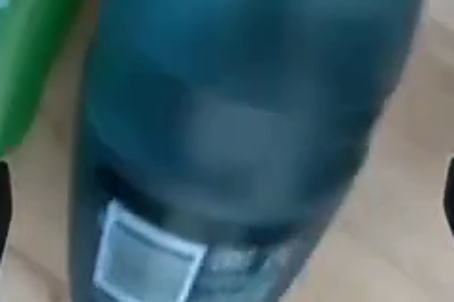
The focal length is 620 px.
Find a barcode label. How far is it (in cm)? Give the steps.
Location: (147, 261)
Edge pixels: (102, 244), (191, 288)
Size in the image = sqrt((191 - 102)^2 + (288 - 244)^2) = 99 px
True size ≈ 1.6 cm
Depth = focal length * true size / size in the image = 620 * 1.6 / 99 = 10.0 cm
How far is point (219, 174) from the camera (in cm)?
8.8
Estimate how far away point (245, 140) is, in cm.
8.6
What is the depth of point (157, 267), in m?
0.10
